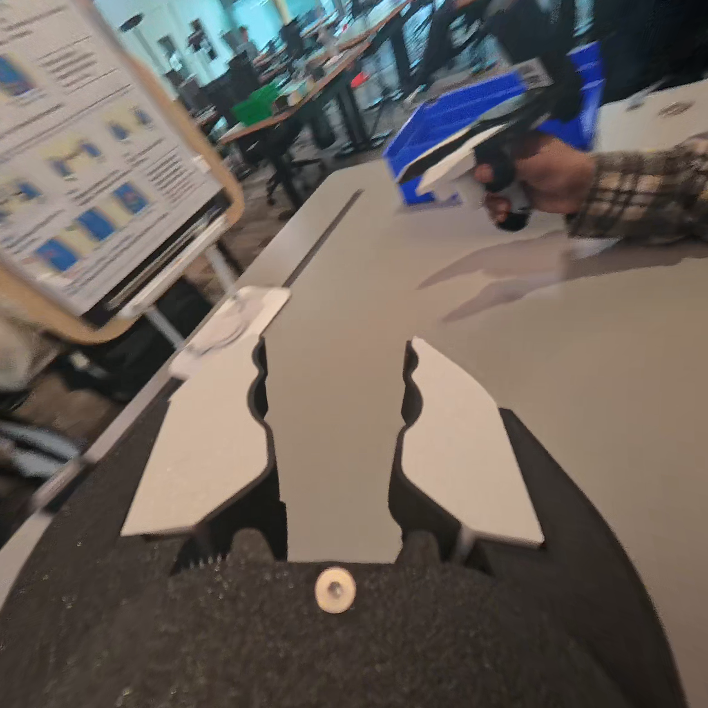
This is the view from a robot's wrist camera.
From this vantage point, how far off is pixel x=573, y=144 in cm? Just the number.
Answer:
46.7
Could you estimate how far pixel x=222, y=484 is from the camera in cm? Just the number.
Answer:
6.6
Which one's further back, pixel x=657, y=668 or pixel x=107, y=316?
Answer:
pixel x=107, y=316
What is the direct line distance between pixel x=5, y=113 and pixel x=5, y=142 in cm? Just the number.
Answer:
3.0
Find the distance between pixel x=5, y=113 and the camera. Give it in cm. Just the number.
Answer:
33.3
